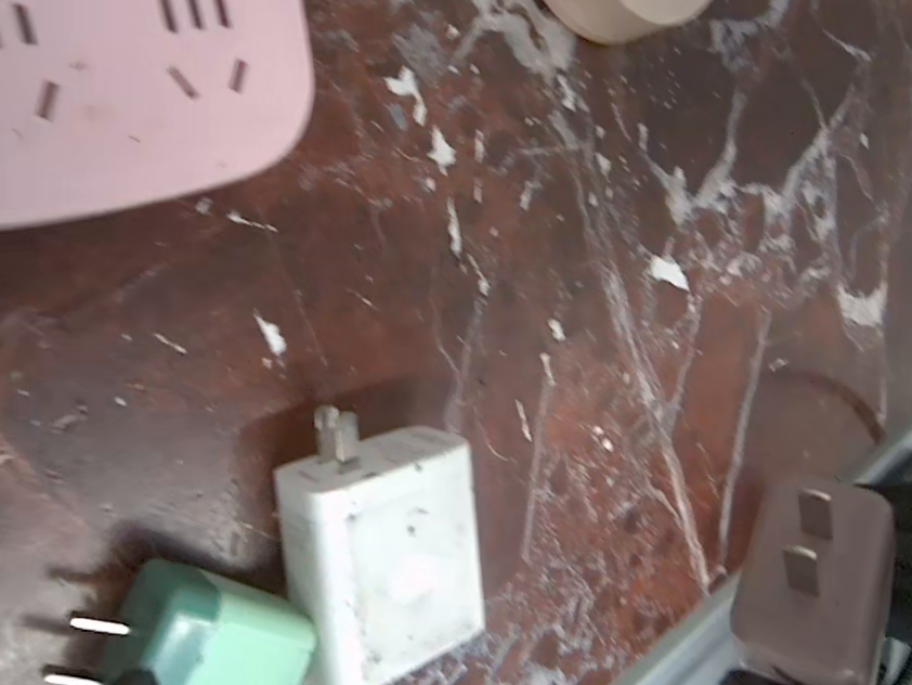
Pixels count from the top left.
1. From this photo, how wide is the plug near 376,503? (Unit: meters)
Approx. 0.056 m
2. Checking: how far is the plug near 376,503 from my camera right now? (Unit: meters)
Approx. 0.200 m
